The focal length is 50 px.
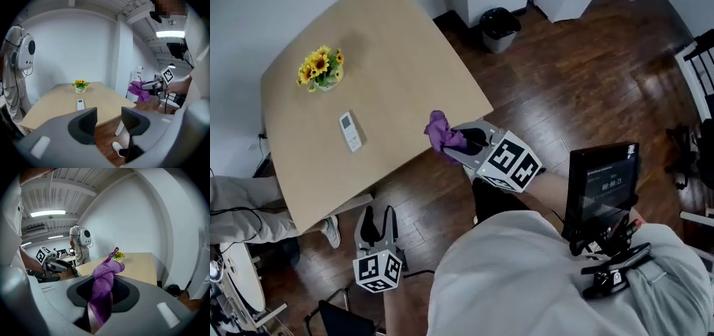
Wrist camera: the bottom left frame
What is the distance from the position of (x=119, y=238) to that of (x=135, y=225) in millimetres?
422

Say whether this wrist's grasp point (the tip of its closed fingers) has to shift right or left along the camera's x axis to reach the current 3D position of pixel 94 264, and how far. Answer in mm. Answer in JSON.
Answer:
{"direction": "left", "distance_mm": 149}

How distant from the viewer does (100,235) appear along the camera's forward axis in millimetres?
1468

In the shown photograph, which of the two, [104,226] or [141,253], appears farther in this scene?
[104,226]

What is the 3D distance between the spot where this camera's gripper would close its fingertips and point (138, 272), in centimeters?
38.3

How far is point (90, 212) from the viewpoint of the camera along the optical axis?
4.978 ft

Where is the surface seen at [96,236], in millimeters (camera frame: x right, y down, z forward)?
(-294, -472, 1618)

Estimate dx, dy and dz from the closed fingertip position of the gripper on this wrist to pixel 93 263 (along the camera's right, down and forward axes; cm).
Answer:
(-18.8, 16.8, 69.3)

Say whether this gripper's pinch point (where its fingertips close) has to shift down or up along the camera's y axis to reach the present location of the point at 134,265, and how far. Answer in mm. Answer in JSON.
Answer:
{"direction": "down", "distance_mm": 100}

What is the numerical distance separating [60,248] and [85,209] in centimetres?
398.8

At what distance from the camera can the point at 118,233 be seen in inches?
42.03

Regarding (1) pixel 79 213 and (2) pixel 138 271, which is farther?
(1) pixel 79 213

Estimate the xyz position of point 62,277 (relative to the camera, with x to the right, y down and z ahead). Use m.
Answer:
(-1.884, 1.174, 1.615)

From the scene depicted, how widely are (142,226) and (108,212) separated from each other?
0.858 m

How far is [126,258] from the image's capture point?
74.8cm

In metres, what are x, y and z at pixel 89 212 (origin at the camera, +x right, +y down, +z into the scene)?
(-0.570, -1.440, 1.528)

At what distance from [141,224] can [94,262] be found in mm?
1080

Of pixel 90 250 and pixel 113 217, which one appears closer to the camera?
pixel 113 217

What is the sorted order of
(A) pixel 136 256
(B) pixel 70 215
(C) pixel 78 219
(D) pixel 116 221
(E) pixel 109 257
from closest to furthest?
(E) pixel 109 257 < (A) pixel 136 256 < (D) pixel 116 221 < (B) pixel 70 215 < (C) pixel 78 219

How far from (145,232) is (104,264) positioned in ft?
3.224

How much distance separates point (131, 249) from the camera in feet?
3.136

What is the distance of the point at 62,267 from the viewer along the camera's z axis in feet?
0.580

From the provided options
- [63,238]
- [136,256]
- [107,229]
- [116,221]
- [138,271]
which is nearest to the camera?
[138,271]

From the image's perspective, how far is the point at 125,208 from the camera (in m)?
0.792

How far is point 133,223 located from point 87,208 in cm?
176.0

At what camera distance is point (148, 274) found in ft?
0.894

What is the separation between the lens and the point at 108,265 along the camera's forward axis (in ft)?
0.320
